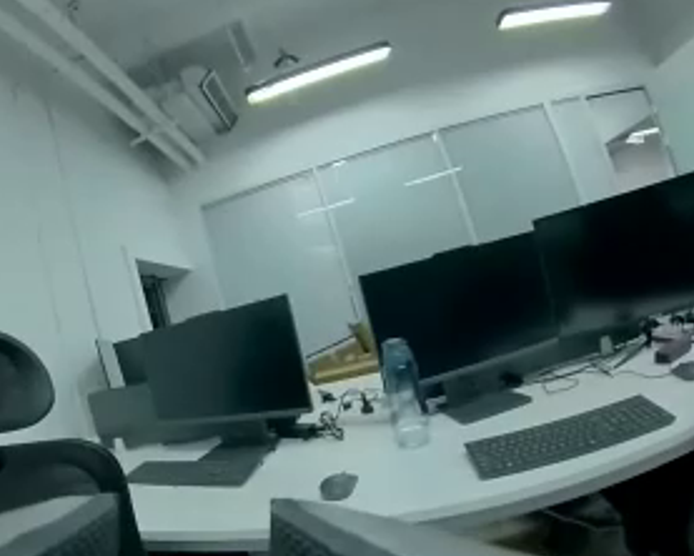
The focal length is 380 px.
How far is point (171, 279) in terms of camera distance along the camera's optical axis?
11.455 ft

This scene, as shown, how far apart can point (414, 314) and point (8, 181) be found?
1.844 meters

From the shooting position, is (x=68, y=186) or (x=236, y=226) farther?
(x=236, y=226)

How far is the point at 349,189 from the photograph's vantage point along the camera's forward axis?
11.855 ft

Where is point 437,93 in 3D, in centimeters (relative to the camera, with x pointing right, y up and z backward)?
(92.6, 172.4, -367.2)

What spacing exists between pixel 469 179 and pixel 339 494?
339.7 cm

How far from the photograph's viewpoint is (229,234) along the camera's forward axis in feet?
11.741

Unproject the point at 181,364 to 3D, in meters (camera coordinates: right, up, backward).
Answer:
(-0.492, -0.265, -1.056)

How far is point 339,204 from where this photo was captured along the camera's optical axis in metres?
3.602

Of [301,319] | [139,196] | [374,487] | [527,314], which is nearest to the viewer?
[374,487]

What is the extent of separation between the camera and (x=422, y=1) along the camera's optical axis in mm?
3522

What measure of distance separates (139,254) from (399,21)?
3.425 m

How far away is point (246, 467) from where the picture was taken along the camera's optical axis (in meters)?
0.888

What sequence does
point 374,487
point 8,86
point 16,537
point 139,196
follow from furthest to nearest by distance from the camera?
1. point 139,196
2. point 8,86
3. point 374,487
4. point 16,537

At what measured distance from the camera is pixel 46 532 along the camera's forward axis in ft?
0.181

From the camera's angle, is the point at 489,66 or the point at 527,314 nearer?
the point at 527,314

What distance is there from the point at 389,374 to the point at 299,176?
2994 mm

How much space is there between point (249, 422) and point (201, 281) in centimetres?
271.7

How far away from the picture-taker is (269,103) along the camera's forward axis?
144.70 inches

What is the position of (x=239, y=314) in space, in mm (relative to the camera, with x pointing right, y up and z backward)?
(-291, -99, -1018)

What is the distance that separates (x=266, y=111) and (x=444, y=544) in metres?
4.062

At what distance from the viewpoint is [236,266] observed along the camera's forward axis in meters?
3.550

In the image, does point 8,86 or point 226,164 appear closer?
point 8,86
